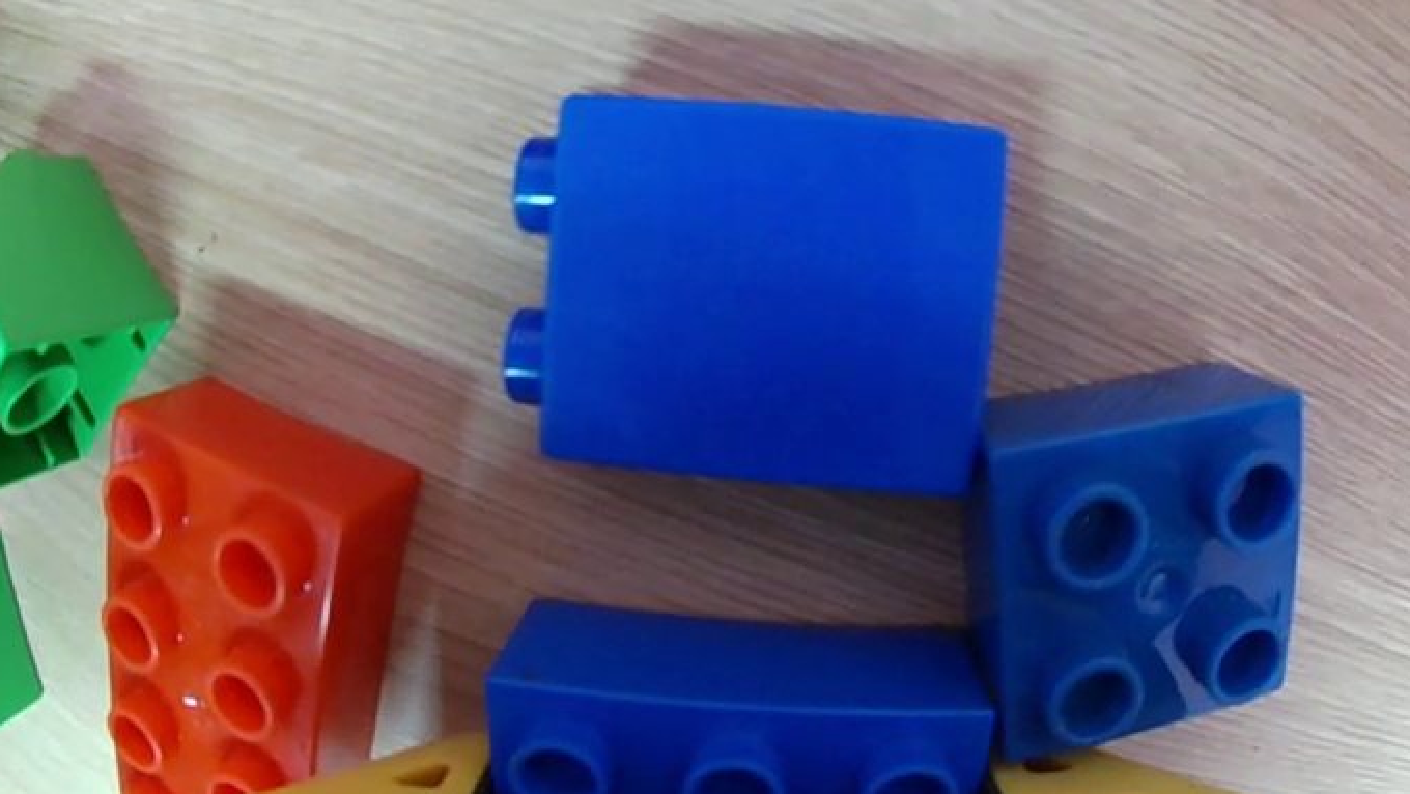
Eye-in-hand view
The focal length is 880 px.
**Estimate the blue lego brick at (x=774, y=272)'s real width, not how big it looks in the image.
1: 0.18 metres
2: 0.04 metres
3: 0.02 metres
4: 0.08 metres**
2

**How far does the camera sit from the blue four-stud lego at (x=1137, y=504)?
1: 0.09 metres
2: 0.07 metres
3: 0.13 metres
4: 0.18 metres**
2

